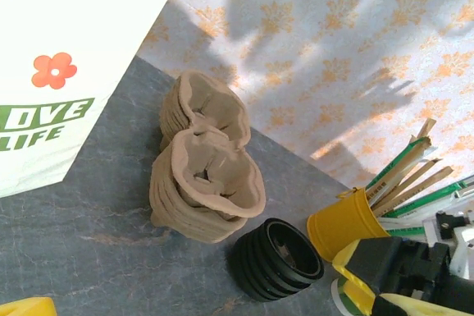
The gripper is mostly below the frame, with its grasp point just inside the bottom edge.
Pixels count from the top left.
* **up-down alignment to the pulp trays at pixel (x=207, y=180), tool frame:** Down 8 cm.
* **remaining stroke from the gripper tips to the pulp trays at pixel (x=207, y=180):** 28 cm.
